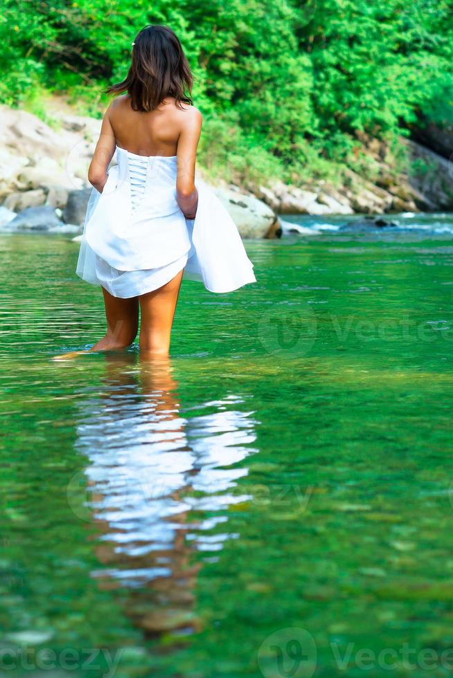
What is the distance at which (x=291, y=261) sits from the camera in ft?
46.4

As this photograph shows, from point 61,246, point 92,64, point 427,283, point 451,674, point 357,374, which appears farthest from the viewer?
point 92,64

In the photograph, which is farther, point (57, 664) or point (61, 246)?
point (61, 246)

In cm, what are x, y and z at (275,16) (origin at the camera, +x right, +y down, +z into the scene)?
(170, -1123, 3844)

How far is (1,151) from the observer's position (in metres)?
28.2

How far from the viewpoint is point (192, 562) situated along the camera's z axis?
2.60 meters

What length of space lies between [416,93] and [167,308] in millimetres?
38491

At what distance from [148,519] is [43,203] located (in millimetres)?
23133

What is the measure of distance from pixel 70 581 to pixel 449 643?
851mm

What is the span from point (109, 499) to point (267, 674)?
1165mm

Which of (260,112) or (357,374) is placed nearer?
(357,374)

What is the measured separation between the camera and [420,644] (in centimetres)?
216

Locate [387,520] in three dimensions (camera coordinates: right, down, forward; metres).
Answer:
(0.43, 0.48, 2.93)

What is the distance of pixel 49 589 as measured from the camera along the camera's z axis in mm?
2439

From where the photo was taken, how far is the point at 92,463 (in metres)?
3.54

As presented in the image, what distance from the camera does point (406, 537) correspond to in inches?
110

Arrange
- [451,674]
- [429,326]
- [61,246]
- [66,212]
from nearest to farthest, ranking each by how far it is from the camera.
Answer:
[451,674] → [429,326] → [61,246] → [66,212]

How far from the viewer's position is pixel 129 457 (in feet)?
11.9

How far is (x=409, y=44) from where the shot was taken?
1795 inches

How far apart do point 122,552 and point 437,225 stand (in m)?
24.7

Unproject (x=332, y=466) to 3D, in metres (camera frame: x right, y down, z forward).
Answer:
(0.34, 0.41, 3.52)

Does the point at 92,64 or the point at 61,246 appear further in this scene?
the point at 92,64

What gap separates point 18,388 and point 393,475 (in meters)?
2.20
